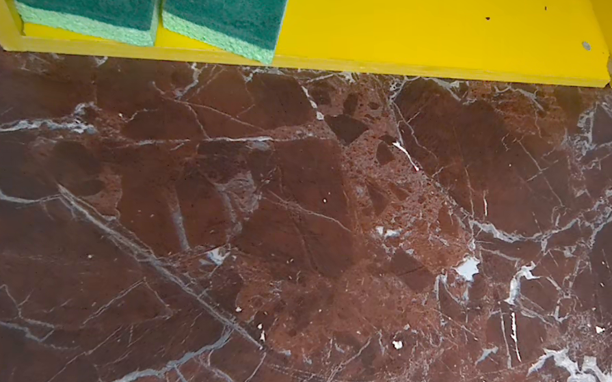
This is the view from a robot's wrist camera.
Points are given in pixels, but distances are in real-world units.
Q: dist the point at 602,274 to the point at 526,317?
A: About 90 mm.
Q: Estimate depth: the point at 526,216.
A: About 348 mm.
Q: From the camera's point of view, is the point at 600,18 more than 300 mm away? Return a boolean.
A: True
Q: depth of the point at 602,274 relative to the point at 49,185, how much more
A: About 63 mm.
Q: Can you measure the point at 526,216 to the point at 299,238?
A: About 186 mm.
